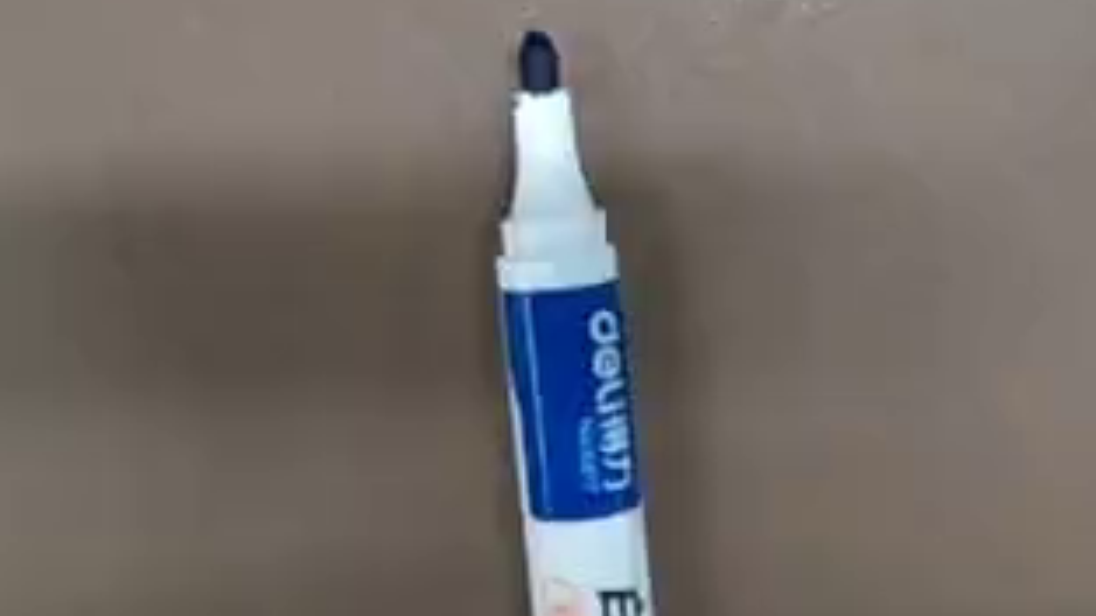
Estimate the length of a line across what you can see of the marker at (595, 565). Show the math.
Actual size ≈ 1.4 cm
Endpoints: (531, 572), (646, 560)
Apparent size = √((646 − 531)² + (572 − 560)²) = 116 px
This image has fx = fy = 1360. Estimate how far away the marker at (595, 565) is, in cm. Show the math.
Distance = focal length × actual size ÷ apparent size = 1360 × 1.4 ÷ 116 = 16.4 cm
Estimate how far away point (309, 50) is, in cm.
16.8
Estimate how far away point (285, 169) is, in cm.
17.0
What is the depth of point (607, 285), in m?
0.161
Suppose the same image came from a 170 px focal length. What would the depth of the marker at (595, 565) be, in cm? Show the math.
Distance = focal length × actual size ÷ apparent size = 170 × 1.4 ÷ 116 = 2.1 cm
